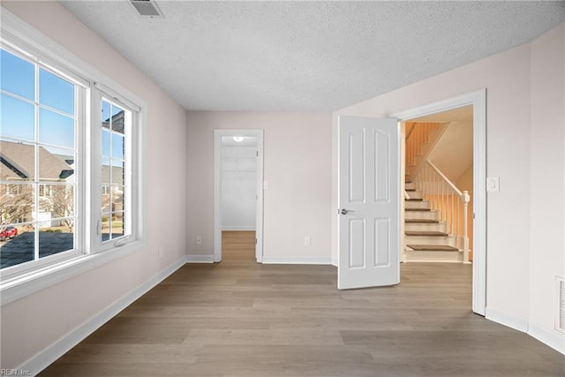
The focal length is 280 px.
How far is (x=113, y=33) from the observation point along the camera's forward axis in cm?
224

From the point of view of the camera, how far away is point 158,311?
260 centimetres

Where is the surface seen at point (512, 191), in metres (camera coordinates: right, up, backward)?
(1.99, -0.02, -2.41)

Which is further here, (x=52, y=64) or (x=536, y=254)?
(x=536, y=254)

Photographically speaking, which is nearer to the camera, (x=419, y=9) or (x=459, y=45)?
(x=419, y=9)

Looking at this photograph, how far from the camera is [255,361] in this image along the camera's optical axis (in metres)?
1.86

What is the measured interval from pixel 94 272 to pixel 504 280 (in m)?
3.47

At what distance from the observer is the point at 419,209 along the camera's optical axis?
211 inches

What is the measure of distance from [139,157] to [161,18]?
1533 millimetres

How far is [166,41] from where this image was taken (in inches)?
92.4

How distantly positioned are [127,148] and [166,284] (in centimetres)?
164

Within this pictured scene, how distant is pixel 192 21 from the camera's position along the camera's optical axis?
205 cm

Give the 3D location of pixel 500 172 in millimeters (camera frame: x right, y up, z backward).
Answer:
(1947, 142, -2482)

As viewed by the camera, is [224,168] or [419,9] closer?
[419,9]

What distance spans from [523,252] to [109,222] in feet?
12.0

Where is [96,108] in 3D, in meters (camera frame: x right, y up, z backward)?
(-1.55, 0.67, -2.32)

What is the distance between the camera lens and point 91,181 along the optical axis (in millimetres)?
2250

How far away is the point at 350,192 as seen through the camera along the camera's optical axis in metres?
3.30

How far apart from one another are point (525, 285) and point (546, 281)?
17 centimetres

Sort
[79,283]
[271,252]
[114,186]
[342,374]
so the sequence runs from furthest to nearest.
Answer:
[271,252] > [114,186] > [79,283] > [342,374]

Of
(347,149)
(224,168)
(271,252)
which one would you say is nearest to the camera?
(347,149)

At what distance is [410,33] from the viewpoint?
7.20 feet

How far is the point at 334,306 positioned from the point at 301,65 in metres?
2.40
